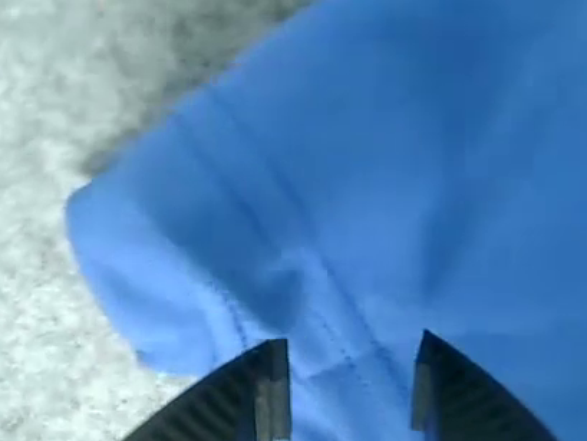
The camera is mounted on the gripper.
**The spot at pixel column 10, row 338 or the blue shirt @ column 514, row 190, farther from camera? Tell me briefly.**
The spot at pixel column 10, row 338 is further.

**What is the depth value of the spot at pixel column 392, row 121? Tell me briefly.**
Estimated at 128 mm.

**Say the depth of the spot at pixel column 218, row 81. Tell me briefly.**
It's about 127 mm away.

